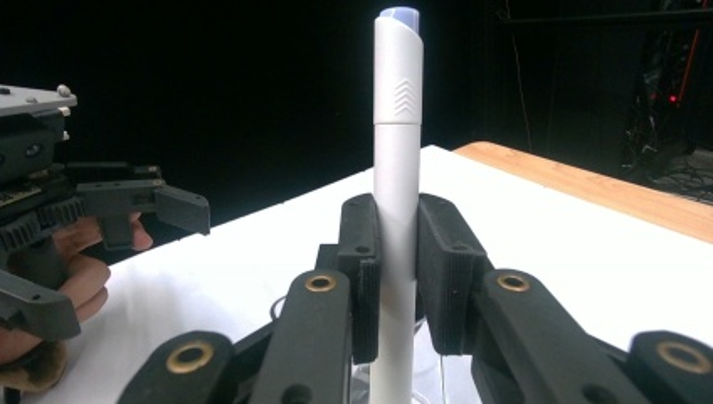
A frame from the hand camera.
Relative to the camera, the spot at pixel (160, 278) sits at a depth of 363 mm.
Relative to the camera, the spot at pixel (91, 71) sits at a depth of 597 mm.
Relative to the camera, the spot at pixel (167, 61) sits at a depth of 656 mm.
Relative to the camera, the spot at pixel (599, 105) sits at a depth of 1350 mm.
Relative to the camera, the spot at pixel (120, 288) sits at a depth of 358 mm.
